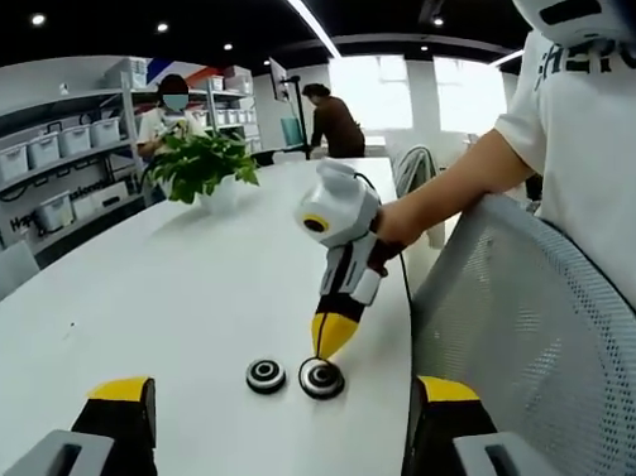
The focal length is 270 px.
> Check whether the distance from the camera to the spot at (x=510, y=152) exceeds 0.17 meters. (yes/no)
Yes
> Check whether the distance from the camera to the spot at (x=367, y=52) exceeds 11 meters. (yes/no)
No
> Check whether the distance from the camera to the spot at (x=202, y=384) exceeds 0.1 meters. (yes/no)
Yes
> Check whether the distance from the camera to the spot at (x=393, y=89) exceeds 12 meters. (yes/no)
No
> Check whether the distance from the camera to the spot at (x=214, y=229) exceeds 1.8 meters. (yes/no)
No
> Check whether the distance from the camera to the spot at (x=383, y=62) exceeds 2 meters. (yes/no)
Yes
